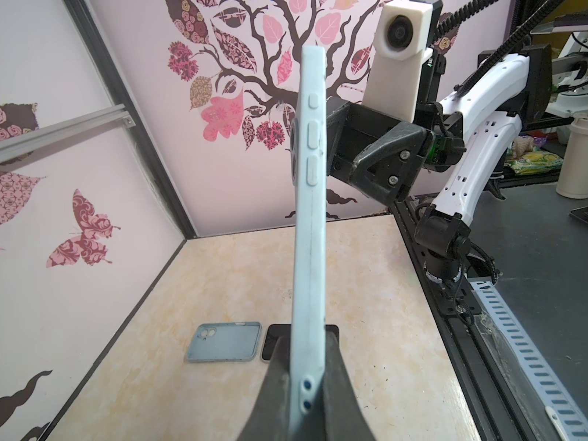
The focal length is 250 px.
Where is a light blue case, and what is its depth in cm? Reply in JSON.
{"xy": [309, 173], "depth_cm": 8.9}
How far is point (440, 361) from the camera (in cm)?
40.7
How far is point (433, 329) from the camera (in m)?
0.453
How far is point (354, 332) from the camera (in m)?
0.480
